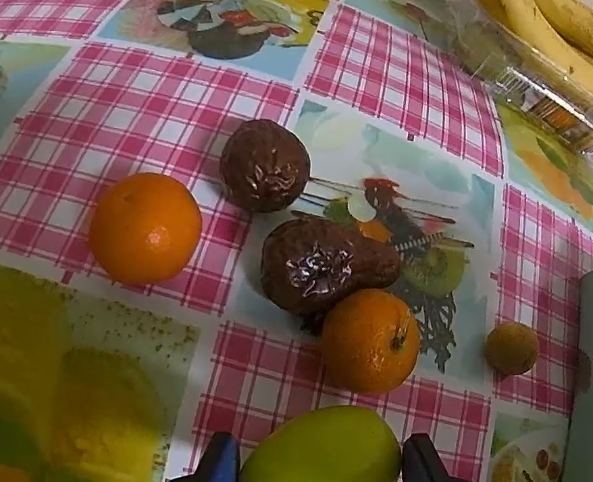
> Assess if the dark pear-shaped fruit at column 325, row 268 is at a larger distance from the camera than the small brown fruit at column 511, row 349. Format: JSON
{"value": false}
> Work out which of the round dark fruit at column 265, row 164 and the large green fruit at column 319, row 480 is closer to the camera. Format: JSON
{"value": "large green fruit"}
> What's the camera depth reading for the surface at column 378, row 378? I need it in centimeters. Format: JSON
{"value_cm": 12.8}
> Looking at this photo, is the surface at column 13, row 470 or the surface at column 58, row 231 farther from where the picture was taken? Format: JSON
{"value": "surface at column 58, row 231"}
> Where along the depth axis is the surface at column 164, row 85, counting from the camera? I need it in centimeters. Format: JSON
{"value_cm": 18.7}
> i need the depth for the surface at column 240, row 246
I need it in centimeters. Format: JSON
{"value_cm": 16.2}
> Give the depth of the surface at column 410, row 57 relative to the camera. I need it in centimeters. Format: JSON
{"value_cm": 25.3}
